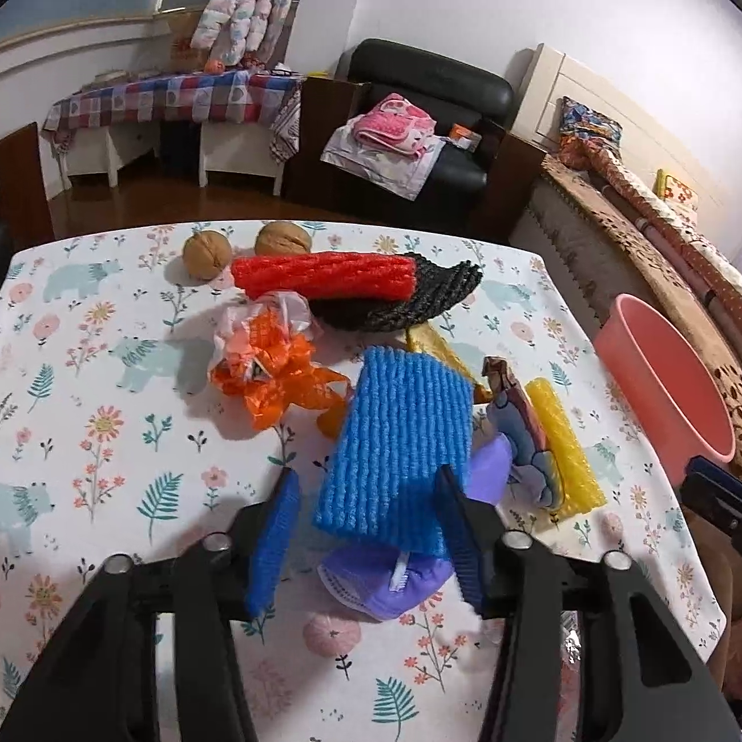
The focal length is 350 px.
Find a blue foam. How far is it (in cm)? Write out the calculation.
Pixel: (407, 423)
Endpoints: (340, 435), (467, 465)
Size in pixels = sqrt((467 - 340)^2 + (465 - 435)^2) = 130 px
Actual size ≈ 5.1 cm
Distance from the camera = focal length * actual size / size in pixels = 350 * 5.1 / 130 = 13.7 cm
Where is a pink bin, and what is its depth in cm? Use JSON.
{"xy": [645, 377], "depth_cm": 22.7}
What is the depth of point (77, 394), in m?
0.140
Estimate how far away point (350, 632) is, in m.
0.117
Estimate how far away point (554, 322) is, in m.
0.287
